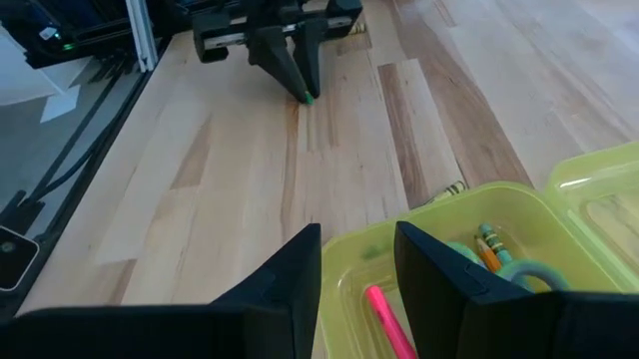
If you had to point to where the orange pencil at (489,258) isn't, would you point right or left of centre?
left

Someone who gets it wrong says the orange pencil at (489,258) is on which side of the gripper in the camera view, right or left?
left

